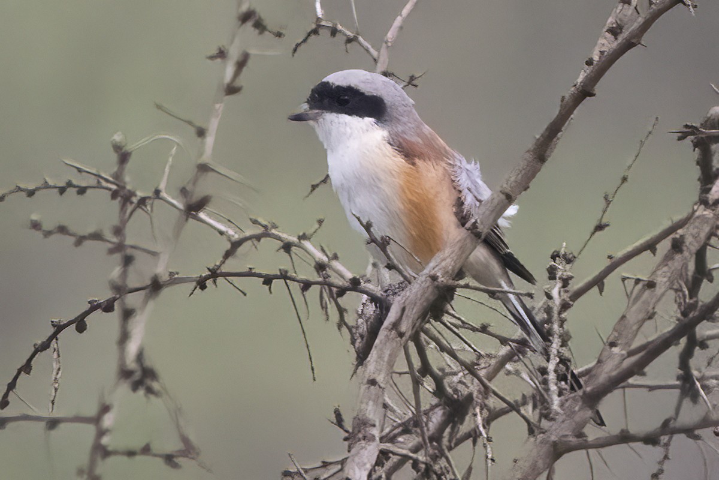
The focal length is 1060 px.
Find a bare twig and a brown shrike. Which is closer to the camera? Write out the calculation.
Bare twig: pixel (614, 194), depth ~ 33.5 cm
Brown shrike: pixel (410, 185), depth ~ 42.9 cm
Comparison: 33.5 < 42.9
Closer: bare twig
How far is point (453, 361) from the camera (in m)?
0.365
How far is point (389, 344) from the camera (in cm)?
30.4
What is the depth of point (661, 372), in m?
0.307
